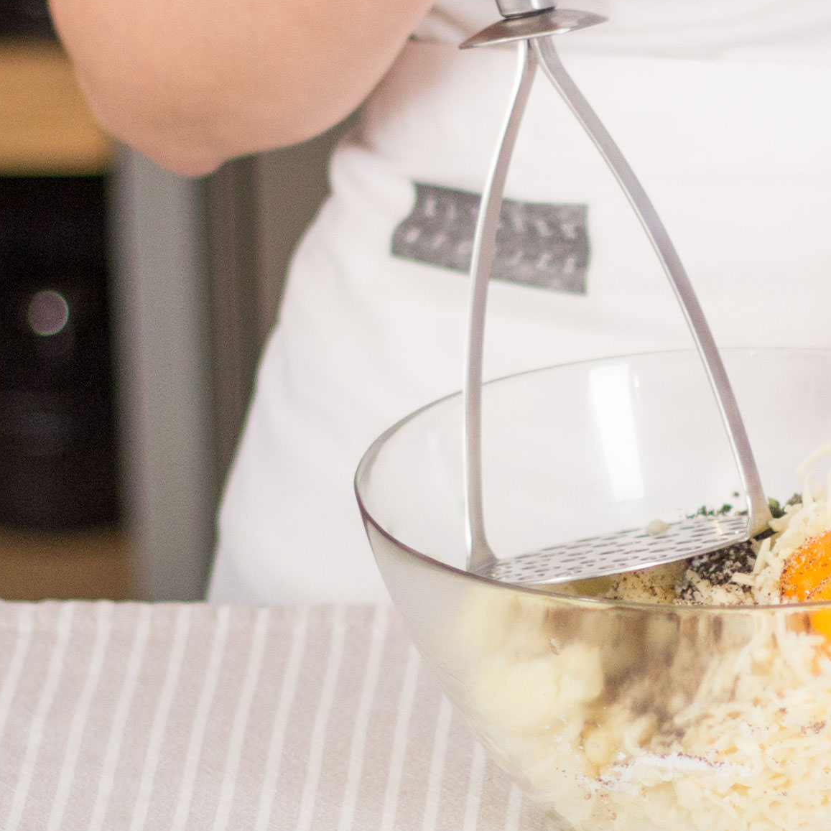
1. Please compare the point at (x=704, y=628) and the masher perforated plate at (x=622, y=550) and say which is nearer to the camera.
the point at (x=704, y=628)
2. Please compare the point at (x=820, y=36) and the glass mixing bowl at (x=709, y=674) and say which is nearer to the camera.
the glass mixing bowl at (x=709, y=674)
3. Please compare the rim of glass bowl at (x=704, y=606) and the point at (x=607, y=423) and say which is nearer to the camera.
the rim of glass bowl at (x=704, y=606)
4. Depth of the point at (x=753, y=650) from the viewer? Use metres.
approximately 0.635m
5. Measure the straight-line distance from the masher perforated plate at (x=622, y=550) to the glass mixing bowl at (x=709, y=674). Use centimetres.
approximately 10.4cm
